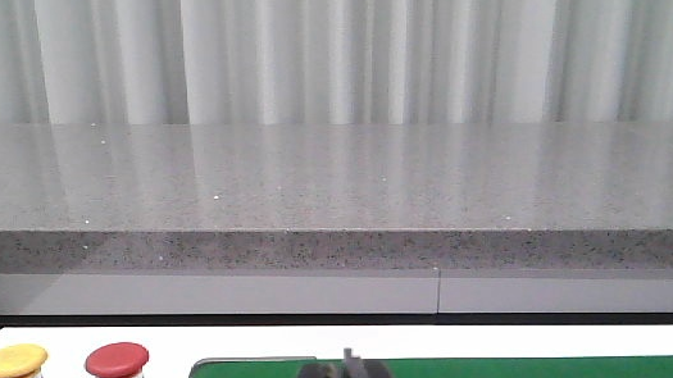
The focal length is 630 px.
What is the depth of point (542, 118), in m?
1.140
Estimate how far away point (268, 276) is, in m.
0.583
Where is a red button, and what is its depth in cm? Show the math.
Location: (119, 360)
Endpoints: (86, 361), (146, 361)
Size in pixels = 146 − 86 = 60 px
Physical size ≈ 3.6 cm
Distance = focal length × physical size ÷ size in pixels = 630 × 3.6 ÷ 60 = 37.8 cm
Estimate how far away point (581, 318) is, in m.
0.598
